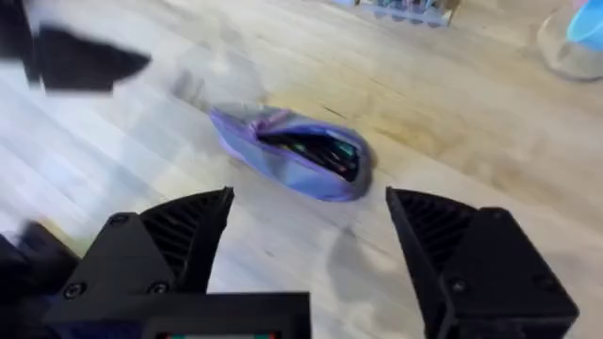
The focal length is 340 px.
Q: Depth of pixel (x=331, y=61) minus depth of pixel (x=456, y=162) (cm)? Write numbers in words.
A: seven centimetres
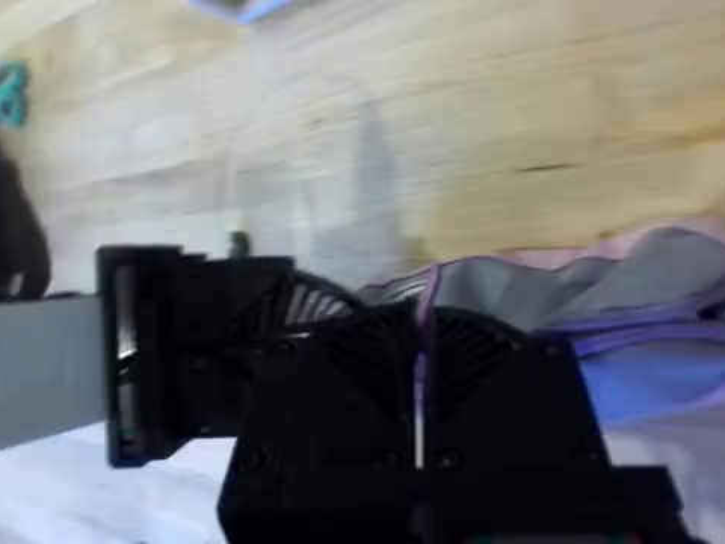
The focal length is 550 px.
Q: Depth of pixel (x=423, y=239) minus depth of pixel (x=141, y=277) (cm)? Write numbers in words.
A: nine centimetres
